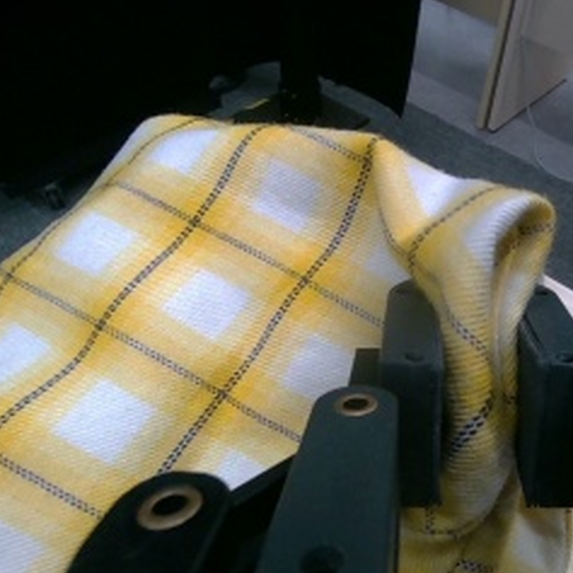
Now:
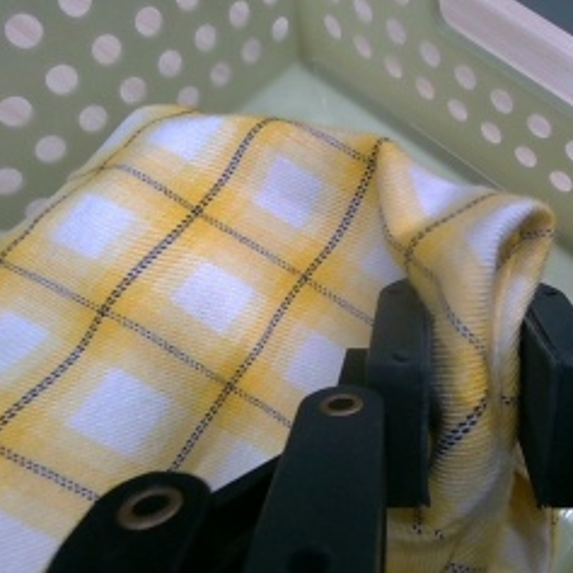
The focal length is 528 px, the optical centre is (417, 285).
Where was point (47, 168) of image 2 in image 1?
hidden
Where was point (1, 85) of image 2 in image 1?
hidden
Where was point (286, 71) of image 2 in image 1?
hidden
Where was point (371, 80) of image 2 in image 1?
hidden
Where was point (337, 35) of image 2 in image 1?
hidden
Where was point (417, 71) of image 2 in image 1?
hidden
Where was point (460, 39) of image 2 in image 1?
hidden
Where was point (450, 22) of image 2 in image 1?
hidden
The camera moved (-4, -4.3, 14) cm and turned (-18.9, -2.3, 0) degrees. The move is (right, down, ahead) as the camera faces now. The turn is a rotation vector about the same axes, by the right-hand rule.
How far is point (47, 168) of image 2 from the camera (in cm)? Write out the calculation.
In image 1: hidden, so can't triangulate
Depth: about 15.7 cm
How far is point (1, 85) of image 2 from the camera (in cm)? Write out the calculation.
In image 1: hidden, so can't triangulate
Depth: about 13.3 cm
